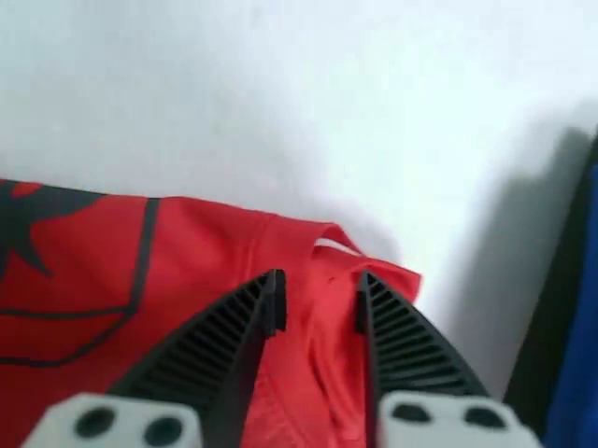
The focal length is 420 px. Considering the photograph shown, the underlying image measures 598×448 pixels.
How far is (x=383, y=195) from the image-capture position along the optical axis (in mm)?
159

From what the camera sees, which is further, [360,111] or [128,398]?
[360,111]

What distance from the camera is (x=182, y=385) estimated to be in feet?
0.28

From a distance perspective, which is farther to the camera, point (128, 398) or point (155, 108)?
point (155, 108)

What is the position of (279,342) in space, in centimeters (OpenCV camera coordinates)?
(-0.9, 3.9, 14.0)

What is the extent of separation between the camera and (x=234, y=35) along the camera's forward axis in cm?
15.0

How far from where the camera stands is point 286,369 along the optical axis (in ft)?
0.46

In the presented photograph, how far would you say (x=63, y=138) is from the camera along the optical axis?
0.500 feet

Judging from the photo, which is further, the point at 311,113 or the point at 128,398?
the point at 311,113

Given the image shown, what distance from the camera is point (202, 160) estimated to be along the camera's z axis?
155mm

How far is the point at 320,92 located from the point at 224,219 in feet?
0.19

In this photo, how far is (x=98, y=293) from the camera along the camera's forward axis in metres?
0.14

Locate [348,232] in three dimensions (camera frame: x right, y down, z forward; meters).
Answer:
(0.016, 0.003, 0.161)

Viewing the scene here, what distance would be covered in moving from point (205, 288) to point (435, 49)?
118 mm

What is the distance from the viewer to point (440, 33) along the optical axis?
152 mm

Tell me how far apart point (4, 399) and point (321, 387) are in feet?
0.34

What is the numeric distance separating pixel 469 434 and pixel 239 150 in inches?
4.63

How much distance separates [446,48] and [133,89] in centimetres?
11.3

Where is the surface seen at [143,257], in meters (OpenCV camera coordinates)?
(-0.055, 0.011, 0.141)

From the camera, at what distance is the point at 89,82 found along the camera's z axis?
5.91 inches

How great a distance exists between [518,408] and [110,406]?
15.6cm
